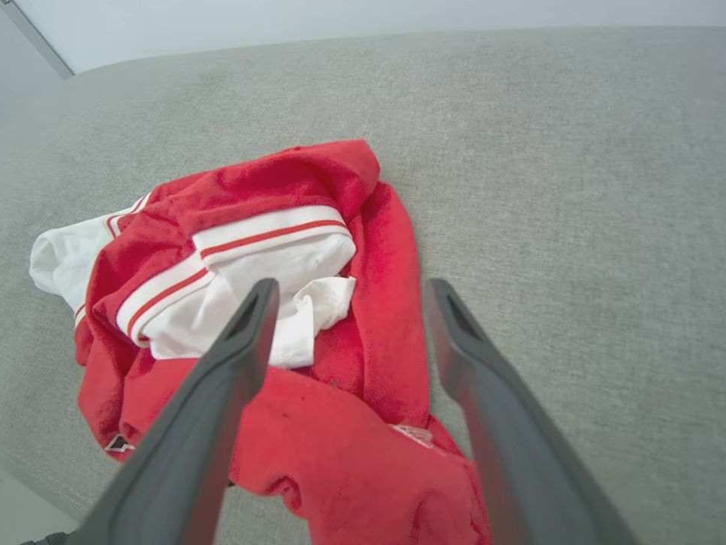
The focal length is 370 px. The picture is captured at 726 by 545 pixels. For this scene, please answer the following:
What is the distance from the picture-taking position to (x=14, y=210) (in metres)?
0.353

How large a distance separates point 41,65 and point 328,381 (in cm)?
110.8

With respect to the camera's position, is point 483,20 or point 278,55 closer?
point 278,55

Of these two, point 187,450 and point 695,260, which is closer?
point 187,450

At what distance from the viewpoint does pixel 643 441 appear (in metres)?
0.166

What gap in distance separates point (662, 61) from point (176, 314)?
40.6 centimetres

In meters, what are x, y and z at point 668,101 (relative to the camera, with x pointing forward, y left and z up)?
(0.267, -0.222, 0.125)

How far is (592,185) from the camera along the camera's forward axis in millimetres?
233

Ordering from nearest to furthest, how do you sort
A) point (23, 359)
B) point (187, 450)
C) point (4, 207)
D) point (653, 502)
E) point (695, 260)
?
point (187, 450) → point (653, 502) → point (695, 260) → point (23, 359) → point (4, 207)

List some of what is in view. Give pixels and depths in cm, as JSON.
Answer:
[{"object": "pale tag", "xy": [413, 432], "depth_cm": 16.6}]

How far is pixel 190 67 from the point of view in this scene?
1.519 ft

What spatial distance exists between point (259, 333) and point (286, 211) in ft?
0.413

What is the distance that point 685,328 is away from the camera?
0.183 m

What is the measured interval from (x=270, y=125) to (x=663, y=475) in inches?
14.00

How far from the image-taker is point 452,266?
0.718ft

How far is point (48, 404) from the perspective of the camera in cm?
23.7

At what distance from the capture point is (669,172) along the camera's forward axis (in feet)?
0.756

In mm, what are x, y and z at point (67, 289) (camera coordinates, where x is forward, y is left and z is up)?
(263, 222, -13)
